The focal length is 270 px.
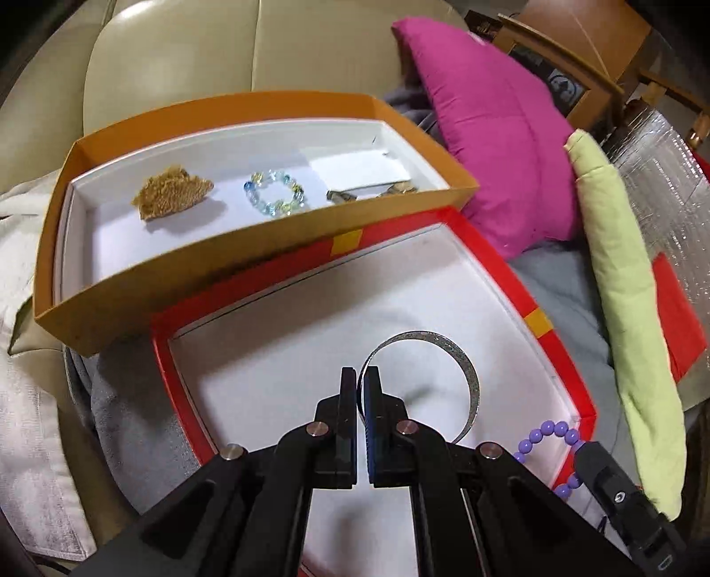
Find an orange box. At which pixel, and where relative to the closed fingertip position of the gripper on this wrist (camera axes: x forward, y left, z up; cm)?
[213,262], offset (-0.2, 7.3, 5.7)

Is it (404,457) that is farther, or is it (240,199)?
(240,199)

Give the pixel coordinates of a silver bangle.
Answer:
[470, 377]

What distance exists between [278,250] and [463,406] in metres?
0.156

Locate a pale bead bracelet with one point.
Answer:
(275,193)

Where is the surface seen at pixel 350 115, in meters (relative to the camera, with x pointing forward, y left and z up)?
(0.281, 0.005, 0.235)

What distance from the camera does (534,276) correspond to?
11.14 inches

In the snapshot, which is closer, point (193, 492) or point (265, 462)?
point (193, 492)

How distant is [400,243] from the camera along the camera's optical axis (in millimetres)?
225

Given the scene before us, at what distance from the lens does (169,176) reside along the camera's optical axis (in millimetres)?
149

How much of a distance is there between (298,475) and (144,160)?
0.241 m

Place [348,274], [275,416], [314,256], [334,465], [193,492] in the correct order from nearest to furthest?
[193,492]
[334,465]
[275,416]
[314,256]
[348,274]

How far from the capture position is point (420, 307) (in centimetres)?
19.8

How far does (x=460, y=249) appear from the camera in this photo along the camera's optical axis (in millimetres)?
247

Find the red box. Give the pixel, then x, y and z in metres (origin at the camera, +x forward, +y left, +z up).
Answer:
(444, 218), at (0.245, -0.087, 0.084)

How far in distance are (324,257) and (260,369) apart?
0.084 m

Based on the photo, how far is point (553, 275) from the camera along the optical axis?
11.94 inches

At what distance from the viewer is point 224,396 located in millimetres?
132

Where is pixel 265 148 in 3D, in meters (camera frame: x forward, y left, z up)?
(0.221, 0.085, 0.150)

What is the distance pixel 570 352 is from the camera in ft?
0.813

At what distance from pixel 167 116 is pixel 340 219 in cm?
20.7
